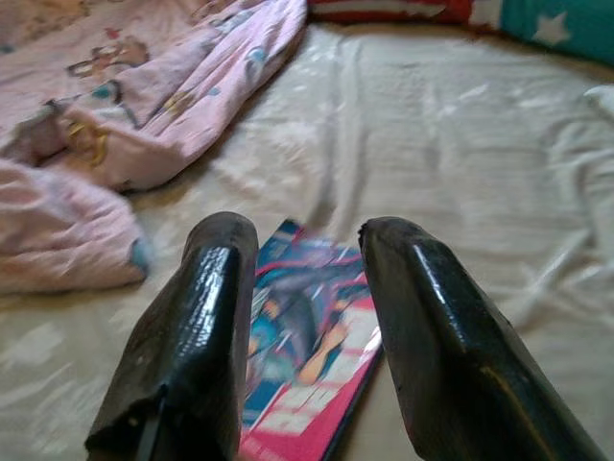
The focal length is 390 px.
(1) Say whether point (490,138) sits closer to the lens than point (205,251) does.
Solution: no
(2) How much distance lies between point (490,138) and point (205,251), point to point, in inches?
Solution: 22.2
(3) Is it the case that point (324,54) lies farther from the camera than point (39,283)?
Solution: yes
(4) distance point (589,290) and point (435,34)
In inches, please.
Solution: 26.4
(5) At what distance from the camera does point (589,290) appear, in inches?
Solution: 13.6
